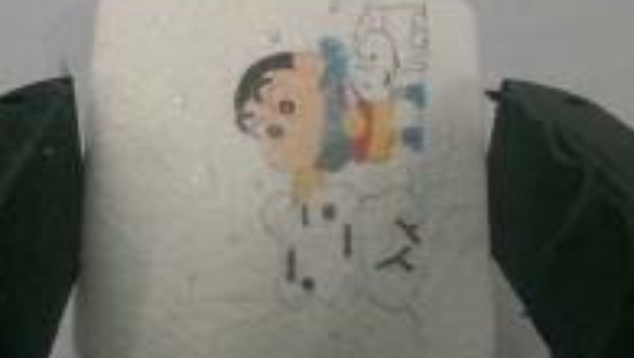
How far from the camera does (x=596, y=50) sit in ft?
0.464

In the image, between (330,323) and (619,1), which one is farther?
(619,1)

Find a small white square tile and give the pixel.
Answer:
(199, 248)

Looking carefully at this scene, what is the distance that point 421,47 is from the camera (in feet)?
0.317

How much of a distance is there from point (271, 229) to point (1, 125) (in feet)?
0.116

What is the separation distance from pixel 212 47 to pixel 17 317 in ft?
0.142

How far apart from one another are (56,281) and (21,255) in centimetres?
1.0

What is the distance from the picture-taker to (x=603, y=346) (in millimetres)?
77

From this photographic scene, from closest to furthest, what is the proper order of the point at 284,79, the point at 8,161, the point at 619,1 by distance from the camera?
the point at 8,161, the point at 284,79, the point at 619,1

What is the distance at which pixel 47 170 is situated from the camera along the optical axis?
0.079 meters

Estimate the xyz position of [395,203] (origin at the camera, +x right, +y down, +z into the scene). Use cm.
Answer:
(1.0, 0.3, 9.2)

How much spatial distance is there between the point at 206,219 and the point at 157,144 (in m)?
0.012

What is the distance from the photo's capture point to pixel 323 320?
8.8 centimetres

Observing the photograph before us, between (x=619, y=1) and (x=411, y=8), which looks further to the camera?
(x=619, y=1)

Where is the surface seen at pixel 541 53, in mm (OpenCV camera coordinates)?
(42, -24, 140)

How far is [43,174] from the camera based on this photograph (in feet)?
0.258

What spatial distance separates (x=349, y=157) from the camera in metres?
0.092

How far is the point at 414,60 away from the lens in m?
0.096
